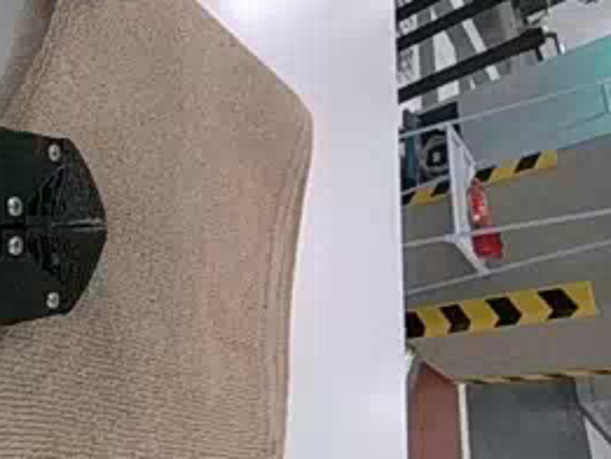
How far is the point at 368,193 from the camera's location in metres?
0.457

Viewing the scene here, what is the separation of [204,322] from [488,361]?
94.03 inches

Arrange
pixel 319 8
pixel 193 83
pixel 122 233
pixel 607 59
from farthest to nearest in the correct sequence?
pixel 607 59 > pixel 319 8 > pixel 193 83 > pixel 122 233

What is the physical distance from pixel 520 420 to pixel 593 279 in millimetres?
2271

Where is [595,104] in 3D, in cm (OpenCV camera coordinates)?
(118.2, -51.4, 213.4)

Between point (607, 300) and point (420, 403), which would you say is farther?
point (420, 403)

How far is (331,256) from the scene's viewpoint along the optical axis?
37.9 centimetres

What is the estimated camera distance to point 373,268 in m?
0.426

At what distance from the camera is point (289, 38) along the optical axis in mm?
411

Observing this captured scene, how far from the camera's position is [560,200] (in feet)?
6.699

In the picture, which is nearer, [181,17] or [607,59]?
[181,17]

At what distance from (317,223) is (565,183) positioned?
1.983 m

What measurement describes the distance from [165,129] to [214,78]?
5.8cm

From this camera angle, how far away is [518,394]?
3806 mm

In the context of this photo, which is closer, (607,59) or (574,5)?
(607,59)

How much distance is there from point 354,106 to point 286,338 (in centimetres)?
26.3

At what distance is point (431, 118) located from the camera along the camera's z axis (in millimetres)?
2691

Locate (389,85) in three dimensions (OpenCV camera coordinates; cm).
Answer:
(9.2, -16.0, 56.7)

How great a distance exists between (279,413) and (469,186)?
1911 mm

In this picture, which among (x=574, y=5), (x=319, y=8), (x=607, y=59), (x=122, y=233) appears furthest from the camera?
(x=574, y=5)

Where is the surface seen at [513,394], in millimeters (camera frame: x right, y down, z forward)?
(1481, 1180, 3731)

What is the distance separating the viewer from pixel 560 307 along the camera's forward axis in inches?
73.92

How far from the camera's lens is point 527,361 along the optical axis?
2336 mm
